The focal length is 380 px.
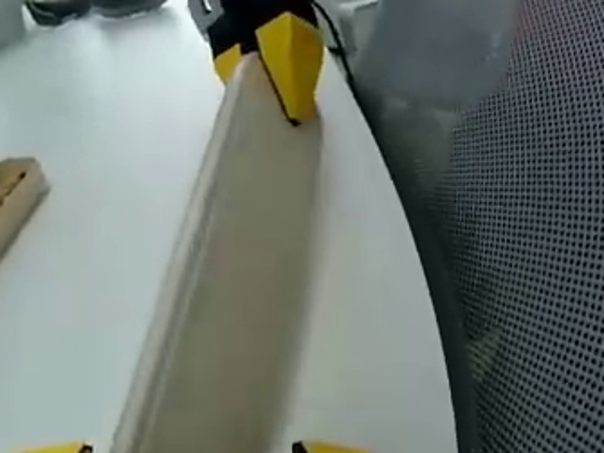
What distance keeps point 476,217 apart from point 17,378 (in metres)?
0.268

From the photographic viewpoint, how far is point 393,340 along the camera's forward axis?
174 mm

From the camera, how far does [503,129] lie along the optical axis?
19.5 cm

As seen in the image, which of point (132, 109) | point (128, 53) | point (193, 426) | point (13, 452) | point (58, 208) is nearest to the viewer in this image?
point (193, 426)

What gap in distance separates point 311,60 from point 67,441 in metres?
0.202

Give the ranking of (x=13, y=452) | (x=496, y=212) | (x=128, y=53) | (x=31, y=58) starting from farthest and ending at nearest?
(x=31, y=58) → (x=128, y=53) → (x=496, y=212) → (x=13, y=452)

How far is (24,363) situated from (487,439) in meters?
0.237

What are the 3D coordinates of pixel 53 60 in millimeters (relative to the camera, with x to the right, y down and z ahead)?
(-365, -277, 465)

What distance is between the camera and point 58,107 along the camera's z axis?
1.115 ft

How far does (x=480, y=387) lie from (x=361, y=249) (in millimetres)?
99

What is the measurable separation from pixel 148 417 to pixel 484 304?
0.176 m

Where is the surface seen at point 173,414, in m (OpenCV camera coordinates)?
(-0.033, 0.050, 0.089)

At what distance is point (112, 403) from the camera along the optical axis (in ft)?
0.463

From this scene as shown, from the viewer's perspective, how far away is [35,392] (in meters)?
0.138

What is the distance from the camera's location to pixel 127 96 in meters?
0.341

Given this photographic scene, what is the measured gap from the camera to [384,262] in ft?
0.676

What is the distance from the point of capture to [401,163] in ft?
0.933

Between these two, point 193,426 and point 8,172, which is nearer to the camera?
point 193,426

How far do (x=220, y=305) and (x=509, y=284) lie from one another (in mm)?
148

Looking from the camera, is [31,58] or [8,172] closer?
[8,172]

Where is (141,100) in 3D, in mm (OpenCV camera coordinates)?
(-148, -127, 334)

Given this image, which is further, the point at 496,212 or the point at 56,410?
the point at 496,212

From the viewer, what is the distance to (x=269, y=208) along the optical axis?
0.451 ft
